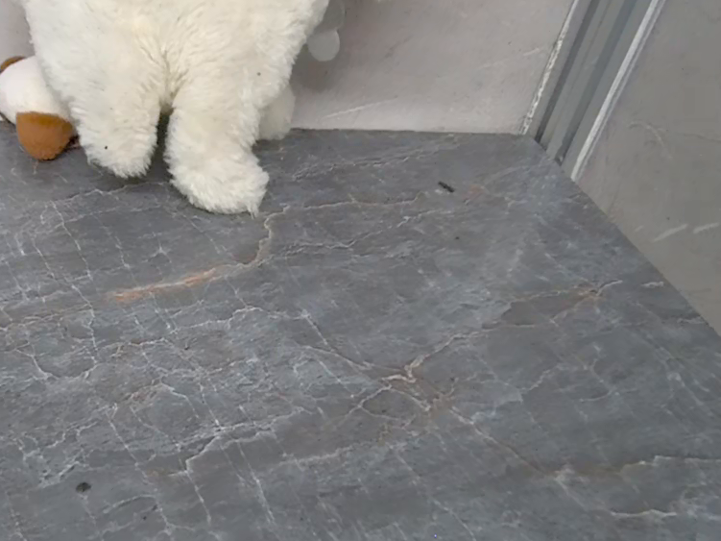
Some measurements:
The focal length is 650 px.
**For the point at (156, 282) and the point at (682, 74), which is farther from the camera?**
The point at (682, 74) is the farther one.

**Does the point at (285, 382) lie farther from the camera than the point at (86, 463)? Answer yes or no.**
yes

**Of the point at (375, 381) and the point at (614, 15), which one is farther from the camera?**
Probably the point at (614, 15).

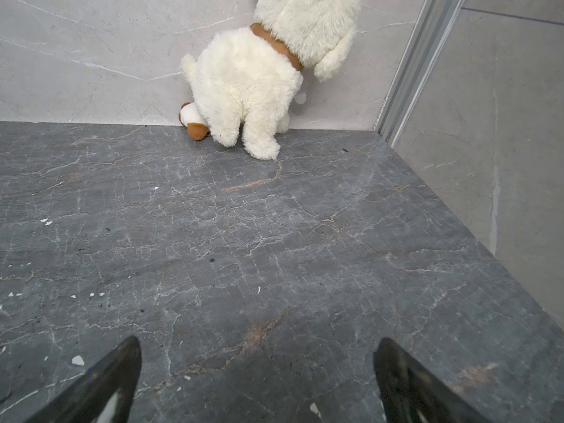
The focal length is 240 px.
**For the point at (192, 16) and the point at (370, 350), which is farther from the camera?**
The point at (192, 16) is the farther one.

**Of the point at (543, 13) and the point at (448, 202), which one is farther from the camera?**
Probably the point at (448, 202).

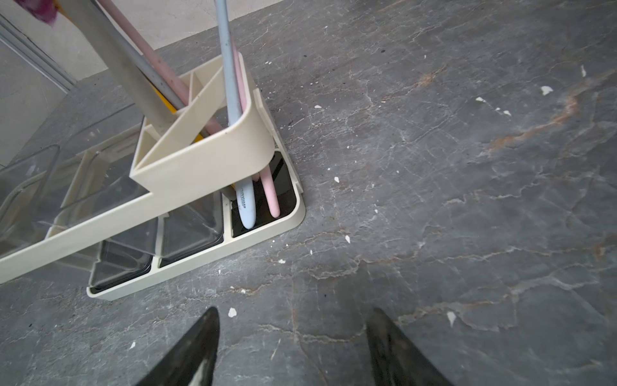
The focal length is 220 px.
**For the point at (335, 169) and the point at (297, 308), which is farther from the camera?**
The point at (335, 169) is the farther one.

**Of the point at (481, 261) and the point at (327, 143), which one is farther from the camera?**
Probably the point at (327, 143).

